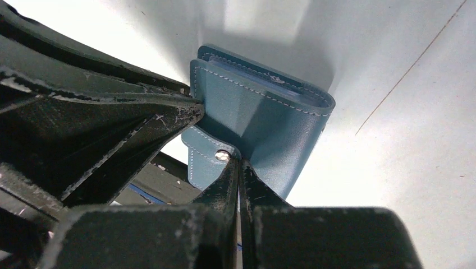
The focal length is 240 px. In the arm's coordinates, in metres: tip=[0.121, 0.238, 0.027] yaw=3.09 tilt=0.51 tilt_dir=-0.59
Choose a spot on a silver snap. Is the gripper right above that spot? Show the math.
Silver snap: at (222, 155)
Going straight down, the gripper lands at: (249, 148)
Gap right in the image ≈ -0.009 m
Gap up in the image ≈ 0.006 m, ignoring height (the point only appears below the landing spot because of the viewpoint)
Image right, in the arm's axes = (cos(yaw), sin(yaw)) = (cos(3.09), sin(3.09)) = (-0.999, 0.052)
Image up, in the arm's axes = (-sin(yaw), cos(yaw)) = (-0.052, -0.999)
Move = gap right × image right + gap up × image up = -0.009 × (-0.999, 0.052) + 0.006 × (-0.052, -0.999) = (0.009, -0.006) m
Target = tip + move = (0.121, 0.238) + (0.009, -0.006) = (0.130, 0.232) m
Distance to move = √(0.009² + (-0.006)²) = 0.011 m
Lined up (within 0.02 m)? 0.011 < 0.02, so yes
